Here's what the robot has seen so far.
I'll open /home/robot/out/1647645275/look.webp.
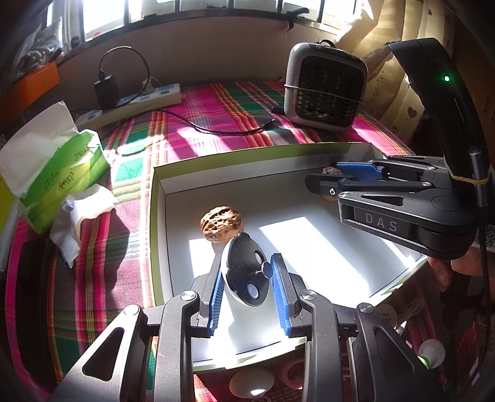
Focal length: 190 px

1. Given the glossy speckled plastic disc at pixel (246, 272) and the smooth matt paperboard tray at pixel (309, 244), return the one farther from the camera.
the smooth matt paperboard tray
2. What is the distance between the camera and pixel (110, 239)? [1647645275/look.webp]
13.6 cm
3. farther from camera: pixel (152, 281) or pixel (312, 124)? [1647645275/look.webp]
pixel (312, 124)
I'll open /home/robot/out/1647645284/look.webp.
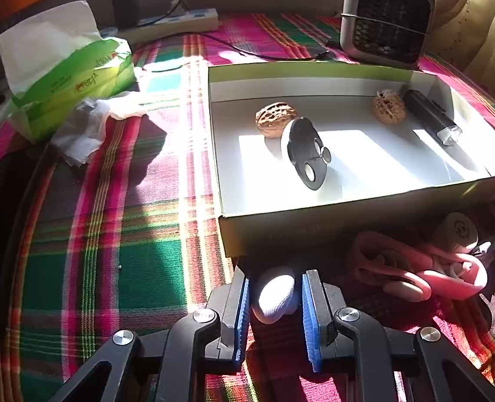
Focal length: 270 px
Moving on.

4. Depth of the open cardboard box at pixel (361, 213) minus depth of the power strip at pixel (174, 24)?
-22.5 cm
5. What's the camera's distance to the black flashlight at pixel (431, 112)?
18.9 cm
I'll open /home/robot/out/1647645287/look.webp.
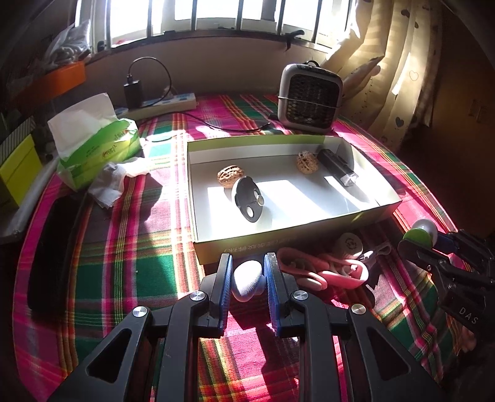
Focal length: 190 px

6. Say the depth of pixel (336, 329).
6.2 cm
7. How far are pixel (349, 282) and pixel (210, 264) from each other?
11.9 cm
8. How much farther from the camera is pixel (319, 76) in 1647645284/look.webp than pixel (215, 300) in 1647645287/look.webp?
13.3 cm
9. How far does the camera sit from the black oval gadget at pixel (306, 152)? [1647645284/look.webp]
14.3 cm
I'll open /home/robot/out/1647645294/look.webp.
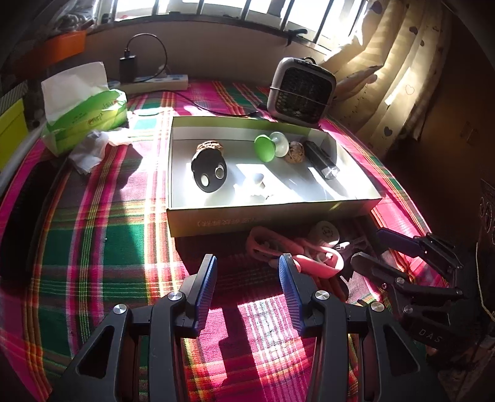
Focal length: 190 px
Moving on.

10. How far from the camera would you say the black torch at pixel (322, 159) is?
24.0 cm
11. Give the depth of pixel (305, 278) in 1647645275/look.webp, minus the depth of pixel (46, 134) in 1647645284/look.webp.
-5.9 cm
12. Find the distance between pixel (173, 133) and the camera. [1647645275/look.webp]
23.3 cm
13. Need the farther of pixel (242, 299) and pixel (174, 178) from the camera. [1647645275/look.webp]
pixel (174, 178)
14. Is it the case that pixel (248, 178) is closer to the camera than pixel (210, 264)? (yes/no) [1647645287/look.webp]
no
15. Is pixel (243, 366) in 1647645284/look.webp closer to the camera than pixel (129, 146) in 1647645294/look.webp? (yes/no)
yes
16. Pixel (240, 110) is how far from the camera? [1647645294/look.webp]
32.9 cm
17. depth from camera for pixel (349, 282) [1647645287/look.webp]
13.4 cm
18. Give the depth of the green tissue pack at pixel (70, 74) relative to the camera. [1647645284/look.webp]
20.2 cm
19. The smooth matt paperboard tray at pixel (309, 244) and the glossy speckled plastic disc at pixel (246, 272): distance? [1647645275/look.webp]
6.6 cm
